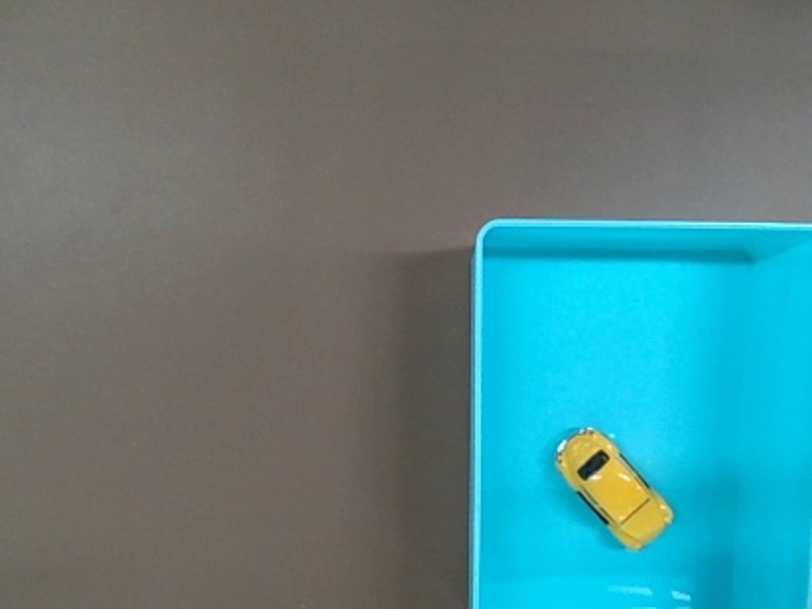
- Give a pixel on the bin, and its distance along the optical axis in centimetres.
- (x=797, y=324), 54.3 cm
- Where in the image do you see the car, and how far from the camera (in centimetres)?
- (x=613, y=489), 57.9 cm
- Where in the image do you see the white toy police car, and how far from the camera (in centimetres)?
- I'd need a view that shows the white toy police car, and this one doesn't.
